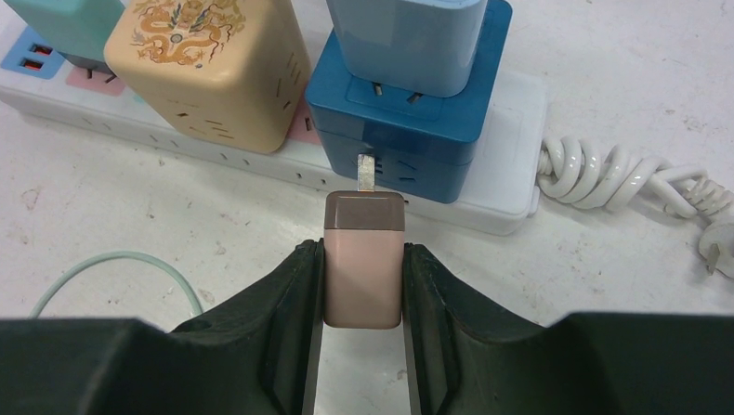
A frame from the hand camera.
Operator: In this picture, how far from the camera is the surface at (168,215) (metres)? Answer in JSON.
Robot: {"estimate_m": 0.217}
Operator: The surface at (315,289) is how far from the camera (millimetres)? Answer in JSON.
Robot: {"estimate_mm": 124}
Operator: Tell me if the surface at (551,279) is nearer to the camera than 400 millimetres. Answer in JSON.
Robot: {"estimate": true}
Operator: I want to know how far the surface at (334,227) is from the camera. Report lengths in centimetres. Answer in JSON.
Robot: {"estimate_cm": 13.0}
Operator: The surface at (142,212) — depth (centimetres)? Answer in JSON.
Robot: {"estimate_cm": 21.8}
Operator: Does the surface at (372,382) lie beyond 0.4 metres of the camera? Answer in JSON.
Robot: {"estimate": false}
